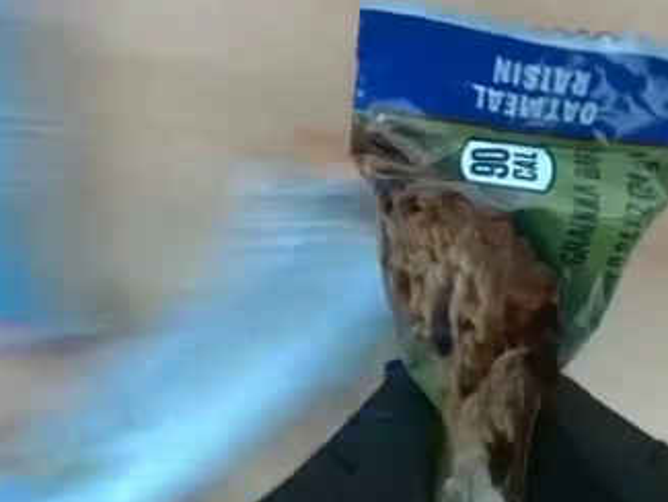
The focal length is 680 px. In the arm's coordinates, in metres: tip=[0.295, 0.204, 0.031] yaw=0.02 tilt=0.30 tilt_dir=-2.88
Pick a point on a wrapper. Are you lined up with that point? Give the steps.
Wrapper: pixel (529, 128)
Where the gripper would land: (487, 400)
Error right in the image ≈ 0.005 m
Error up in the image ≈ 0.045 m
Image right, in the arm's axes = (cos(yaw), sin(yaw)) = (cos(0.02), sin(0.02)) = (1.000, 0.020)
Image up, in the arm's axes = (-sin(yaw), cos(yaw)) = (-0.020, 1.000)
Move = error right × image right + error up × image up = 0.005 × (1.000, 0.020) + 0.045 × (-0.020, 1.000) = (0.004, 0.045) m
Target = tip + move = (0.295, 0.204) + (0.004, 0.045) = (0.299, 0.249) m
Distance to move = √(0.004² + 0.045²) = 0.045 m
Lined up (within 0.02 m)? 0.045 ≥ 0.02, so no
